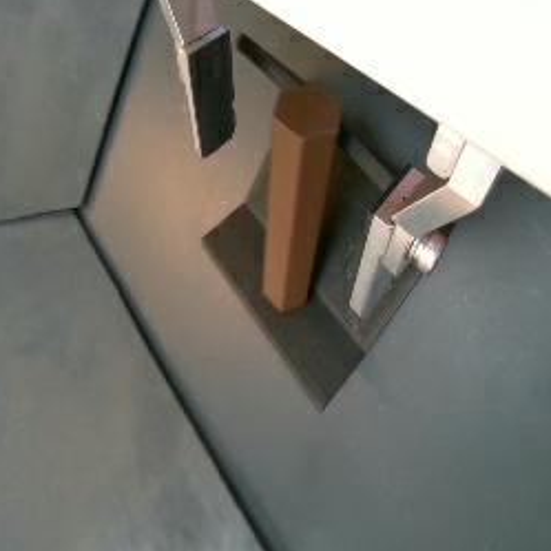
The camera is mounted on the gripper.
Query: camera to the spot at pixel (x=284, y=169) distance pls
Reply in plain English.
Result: Depth: 15.9 centimetres.
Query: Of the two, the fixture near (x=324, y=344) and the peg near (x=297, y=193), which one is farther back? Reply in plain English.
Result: The fixture.
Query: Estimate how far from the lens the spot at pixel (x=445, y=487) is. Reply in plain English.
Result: 20.9 centimetres, roughly.
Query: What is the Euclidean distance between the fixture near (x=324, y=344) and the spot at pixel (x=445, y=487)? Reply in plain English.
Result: Straight line: 9.6 centimetres.
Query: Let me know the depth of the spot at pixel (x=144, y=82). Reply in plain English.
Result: Looks like 31.2 centimetres.
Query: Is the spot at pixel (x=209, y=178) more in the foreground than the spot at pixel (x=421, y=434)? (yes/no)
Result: No
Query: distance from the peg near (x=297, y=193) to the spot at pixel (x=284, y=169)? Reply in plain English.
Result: 1.0 centimetres
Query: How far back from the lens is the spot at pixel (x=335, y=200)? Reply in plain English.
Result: About 22.3 centimetres.
